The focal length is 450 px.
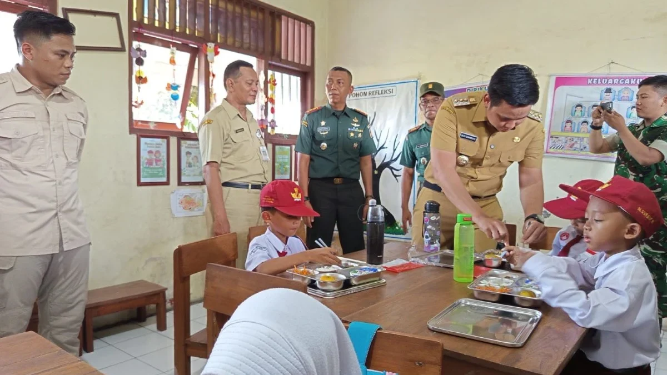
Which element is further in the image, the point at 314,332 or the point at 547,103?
the point at 547,103

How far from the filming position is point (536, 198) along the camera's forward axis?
6.84 feet

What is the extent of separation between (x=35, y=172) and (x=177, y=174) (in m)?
1.21

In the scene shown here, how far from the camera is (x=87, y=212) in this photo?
8.66 feet

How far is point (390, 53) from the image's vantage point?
3852mm

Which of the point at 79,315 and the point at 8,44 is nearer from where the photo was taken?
the point at 79,315

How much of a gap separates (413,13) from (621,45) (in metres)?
1.53

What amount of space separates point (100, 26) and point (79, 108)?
2.83 ft

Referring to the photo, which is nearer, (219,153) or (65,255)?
(65,255)

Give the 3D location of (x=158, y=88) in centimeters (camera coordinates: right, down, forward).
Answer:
(-119, -67, 306)

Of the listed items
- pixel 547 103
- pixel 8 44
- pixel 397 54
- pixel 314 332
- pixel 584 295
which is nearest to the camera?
pixel 314 332

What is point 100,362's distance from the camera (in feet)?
7.56

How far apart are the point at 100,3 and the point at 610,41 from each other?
3.12 meters

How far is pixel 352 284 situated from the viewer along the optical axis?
1325mm

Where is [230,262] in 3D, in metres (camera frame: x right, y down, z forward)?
(-0.42, 0.30, 1.83)

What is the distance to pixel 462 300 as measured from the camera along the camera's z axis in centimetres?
119

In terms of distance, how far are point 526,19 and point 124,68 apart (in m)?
2.69

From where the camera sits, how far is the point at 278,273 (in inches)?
56.8

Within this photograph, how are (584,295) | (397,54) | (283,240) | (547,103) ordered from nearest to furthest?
1. (584,295)
2. (283,240)
3. (547,103)
4. (397,54)

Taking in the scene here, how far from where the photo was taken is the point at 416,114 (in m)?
3.71

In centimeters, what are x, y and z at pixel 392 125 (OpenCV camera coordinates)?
(51, -53, 387)

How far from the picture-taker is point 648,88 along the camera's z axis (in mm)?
2412

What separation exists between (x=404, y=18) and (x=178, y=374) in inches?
126
